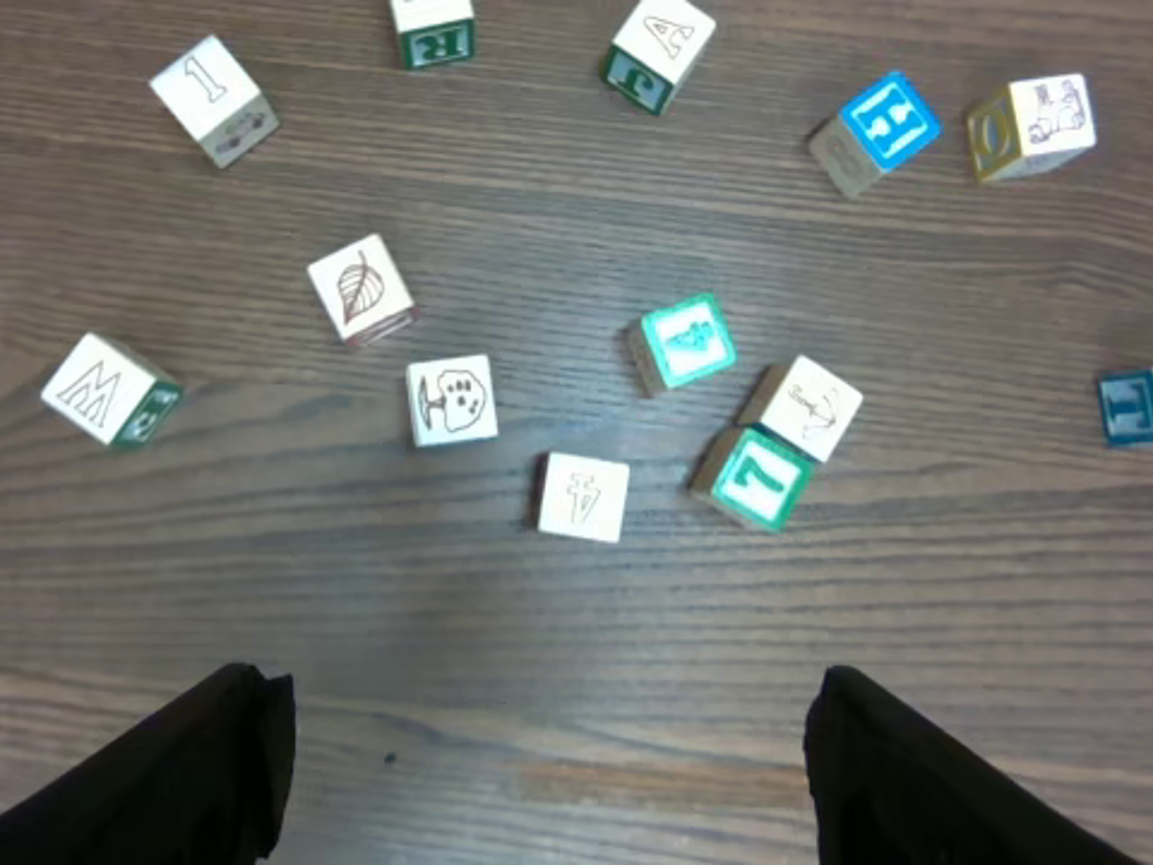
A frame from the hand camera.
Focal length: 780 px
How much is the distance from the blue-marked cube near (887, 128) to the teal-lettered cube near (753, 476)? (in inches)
5.7 inches.
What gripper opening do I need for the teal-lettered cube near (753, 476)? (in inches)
1.5 inches.
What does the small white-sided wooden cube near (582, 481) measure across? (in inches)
1.1 inches.
